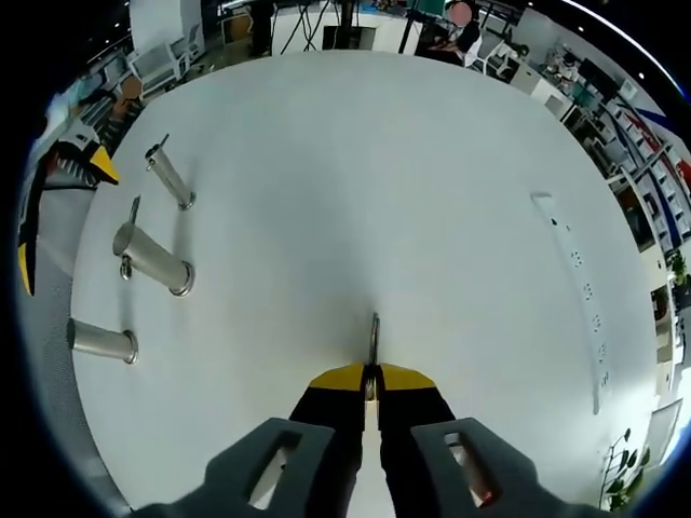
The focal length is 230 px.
How far into the scene is the spot at 408,305, counting from the camera?
136 mm

How far into the scene is the cotter pin at 375,338, counting from the camera?
125 mm

How far into the scene is the spot at 492,244, counting from the camera?
164 mm

How far into the scene is the spot at 232,150, counting from the camera?
169 mm

How far into the scene is the spot at 474,119, counting from the camera?
250 mm

